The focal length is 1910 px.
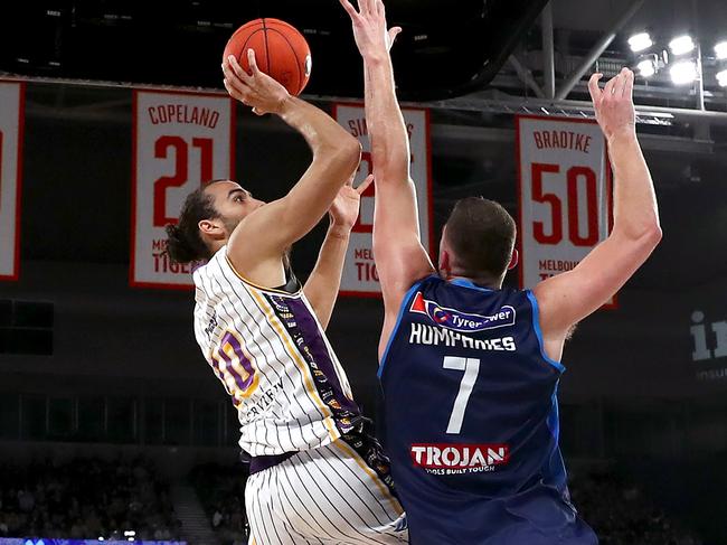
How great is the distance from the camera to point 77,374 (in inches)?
1610

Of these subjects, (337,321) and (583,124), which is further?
(337,321)

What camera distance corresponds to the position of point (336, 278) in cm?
828

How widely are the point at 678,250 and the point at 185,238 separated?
112 feet

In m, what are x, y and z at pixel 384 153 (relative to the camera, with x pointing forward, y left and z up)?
(6.35, -0.07, 0.39)

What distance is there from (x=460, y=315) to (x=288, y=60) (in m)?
2.39

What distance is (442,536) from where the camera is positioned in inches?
232

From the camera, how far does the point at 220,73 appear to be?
2256 cm

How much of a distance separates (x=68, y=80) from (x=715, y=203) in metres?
18.0

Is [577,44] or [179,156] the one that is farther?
[577,44]

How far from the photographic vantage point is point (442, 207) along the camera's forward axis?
117ft

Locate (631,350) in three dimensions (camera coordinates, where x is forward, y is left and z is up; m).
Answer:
(45.08, -6.31, -1.85)

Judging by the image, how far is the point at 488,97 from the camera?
26407 millimetres

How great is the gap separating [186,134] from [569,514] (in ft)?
49.3

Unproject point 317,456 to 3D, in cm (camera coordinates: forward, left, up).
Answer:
(669, 16, -64)

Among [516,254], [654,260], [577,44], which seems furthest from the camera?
[654,260]

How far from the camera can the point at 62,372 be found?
40.7m

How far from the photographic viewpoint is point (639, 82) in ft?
88.2

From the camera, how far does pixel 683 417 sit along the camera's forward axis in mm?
45747

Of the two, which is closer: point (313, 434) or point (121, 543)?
point (313, 434)

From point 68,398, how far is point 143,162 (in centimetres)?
2218

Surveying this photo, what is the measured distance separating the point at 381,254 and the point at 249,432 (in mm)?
992

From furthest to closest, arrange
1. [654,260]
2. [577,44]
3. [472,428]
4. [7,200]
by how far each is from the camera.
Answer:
[654,260], [577,44], [7,200], [472,428]
